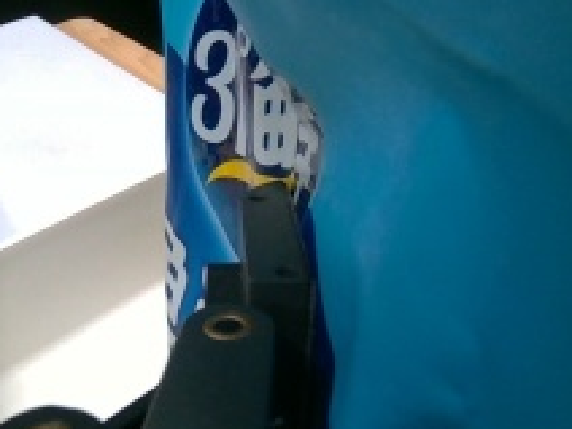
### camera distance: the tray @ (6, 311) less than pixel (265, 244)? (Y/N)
N

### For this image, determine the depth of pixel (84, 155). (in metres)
Around 0.463 m.

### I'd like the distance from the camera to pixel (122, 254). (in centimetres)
32.9 cm.

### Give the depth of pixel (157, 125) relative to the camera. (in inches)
Roughly 19.5 in from the viewpoint.

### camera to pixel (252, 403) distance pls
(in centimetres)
Looks like 6.2 cm.

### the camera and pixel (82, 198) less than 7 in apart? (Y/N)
N

